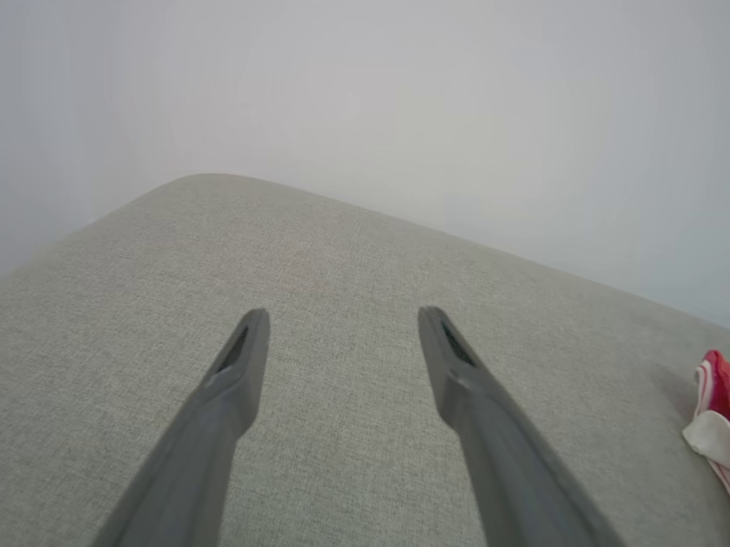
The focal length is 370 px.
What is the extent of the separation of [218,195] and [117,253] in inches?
5.58

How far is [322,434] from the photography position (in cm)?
20.7

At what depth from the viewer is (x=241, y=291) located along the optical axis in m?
0.28

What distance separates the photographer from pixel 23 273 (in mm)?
257

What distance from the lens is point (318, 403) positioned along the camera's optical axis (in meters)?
0.22

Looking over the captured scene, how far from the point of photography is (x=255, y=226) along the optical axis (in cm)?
36.5

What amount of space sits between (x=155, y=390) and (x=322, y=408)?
0.10m

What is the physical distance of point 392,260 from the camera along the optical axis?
0.35m

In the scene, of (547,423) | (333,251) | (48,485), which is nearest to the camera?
(48,485)

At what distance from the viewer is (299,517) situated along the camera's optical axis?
178 millimetres

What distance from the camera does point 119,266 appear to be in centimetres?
28.0

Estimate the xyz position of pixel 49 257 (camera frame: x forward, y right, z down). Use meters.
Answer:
(0.275, -0.248, -0.012)

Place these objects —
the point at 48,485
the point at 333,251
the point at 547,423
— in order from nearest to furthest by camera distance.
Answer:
the point at 48,485 < the point at 547,423 < the point at 333,251

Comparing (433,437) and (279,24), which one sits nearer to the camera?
(433,437)

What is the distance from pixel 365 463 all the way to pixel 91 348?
0.18m

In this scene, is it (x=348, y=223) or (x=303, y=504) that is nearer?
(x=303, y=504)

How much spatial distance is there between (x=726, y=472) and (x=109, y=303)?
414 millimetres

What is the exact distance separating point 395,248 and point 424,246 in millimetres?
33

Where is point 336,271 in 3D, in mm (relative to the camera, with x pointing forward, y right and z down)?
(321, -24, -2)

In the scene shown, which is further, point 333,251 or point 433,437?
point 333,251

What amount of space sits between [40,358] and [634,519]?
0.35 metres

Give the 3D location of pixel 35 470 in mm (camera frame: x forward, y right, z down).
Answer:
(166, -158, 95)

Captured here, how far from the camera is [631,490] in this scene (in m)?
0.21
